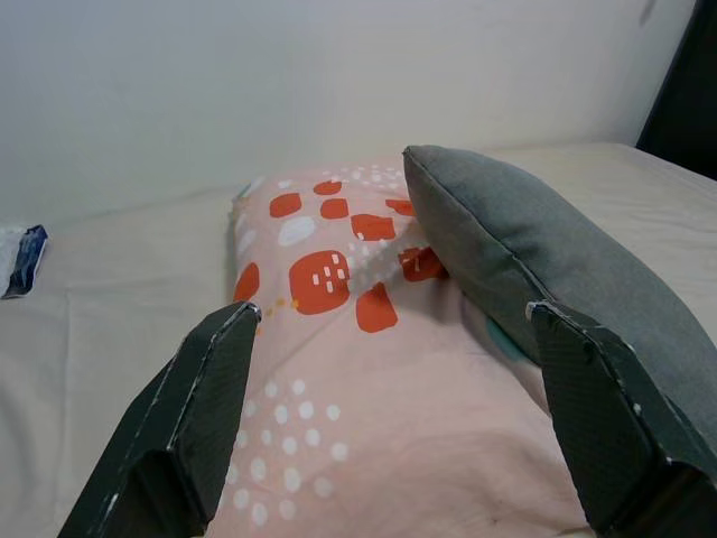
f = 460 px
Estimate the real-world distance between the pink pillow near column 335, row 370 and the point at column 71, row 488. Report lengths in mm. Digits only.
321
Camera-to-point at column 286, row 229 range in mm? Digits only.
549
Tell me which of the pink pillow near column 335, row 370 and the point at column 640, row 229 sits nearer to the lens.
pink pillow near column 335, row 370
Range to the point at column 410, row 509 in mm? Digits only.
347
